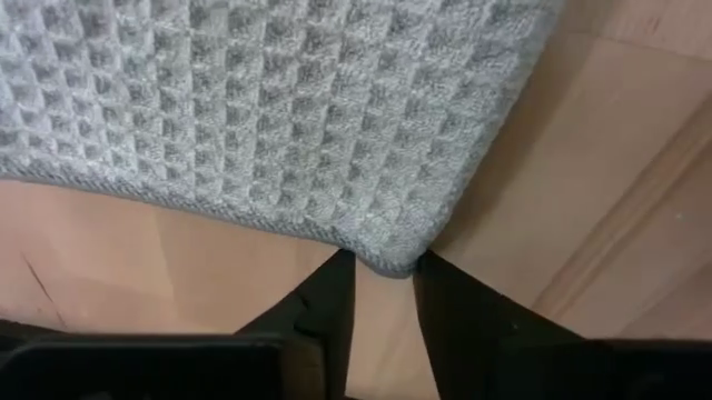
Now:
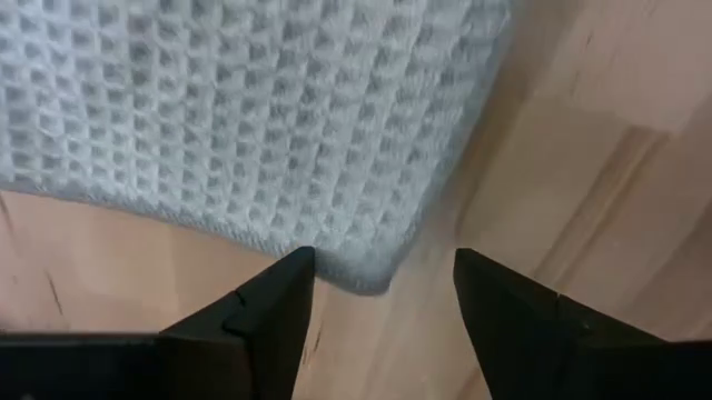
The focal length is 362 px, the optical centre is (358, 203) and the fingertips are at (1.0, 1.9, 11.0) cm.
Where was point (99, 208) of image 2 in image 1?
[73, 191]
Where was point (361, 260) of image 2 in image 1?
[384, 241]
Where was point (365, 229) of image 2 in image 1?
[388, 209]
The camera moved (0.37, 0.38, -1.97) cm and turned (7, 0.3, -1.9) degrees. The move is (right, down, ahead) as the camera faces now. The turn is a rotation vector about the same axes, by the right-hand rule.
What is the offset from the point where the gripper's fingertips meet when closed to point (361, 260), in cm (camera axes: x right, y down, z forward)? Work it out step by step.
Match in image 1: (384, 241)
Lens distortion: small
Without the rotation = (384, 241) rotated by (-7, -0.3, 1.9) degrees = (381, 287)
Shift in y = 287 - 260 = 27 px
Pixels from centre = 287 - 203 = 84 px
Depth = (focal length * move down - pixels from centre * move ahead) / shift = (362 * 0.38 - 84 * (-1.97)) / 27 = (137.56 - (-165.48)) / 27 = 303.04 / 27 = 11.2 cm
Right of the camera = (x - centre x) * depth / focal length = (361 - 358) * 11.2 / 362 = 0.1 cm
Down from the camera = (y - centre y) * depth / focal length = (260 - 203) * 11.2 / 362 = 1.8 cm
From the fingertips = (right, down, depth) - fingertips = (0.1, 1.8, 11.2) - (1.0, 1.9, 11.0) = (-0.9, -0.1, 0.2) cm
Between the fingers? yes
